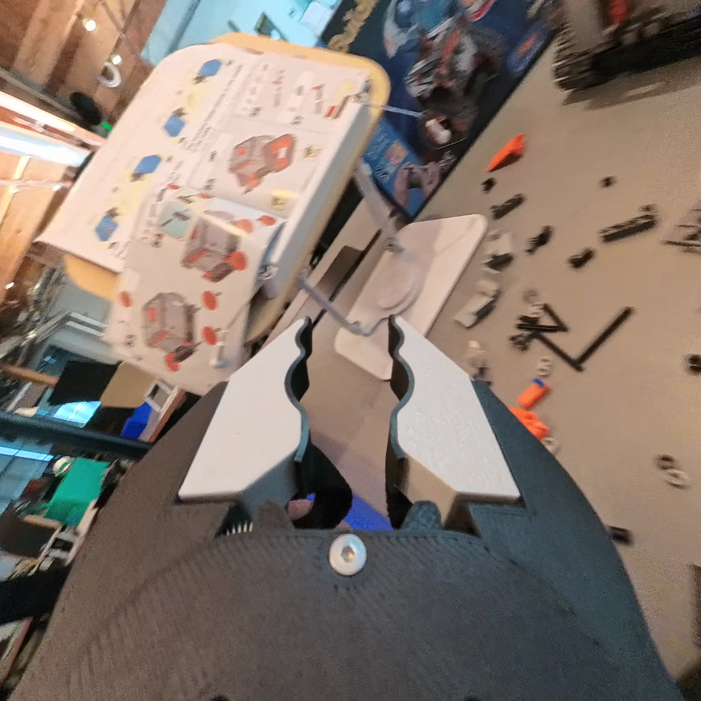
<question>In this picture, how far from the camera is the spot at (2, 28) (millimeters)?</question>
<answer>~3127 mm</answer>
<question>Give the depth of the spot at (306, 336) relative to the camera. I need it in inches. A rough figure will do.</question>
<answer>~5 in</answer>
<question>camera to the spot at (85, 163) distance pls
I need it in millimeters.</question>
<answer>~2446 mm</answer>
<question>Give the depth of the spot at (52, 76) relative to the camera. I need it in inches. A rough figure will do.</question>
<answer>~153 in</answer>
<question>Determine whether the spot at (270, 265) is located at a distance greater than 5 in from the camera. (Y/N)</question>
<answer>Y</answer>
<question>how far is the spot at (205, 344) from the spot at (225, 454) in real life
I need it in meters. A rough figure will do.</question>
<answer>~0.21 m</answer>
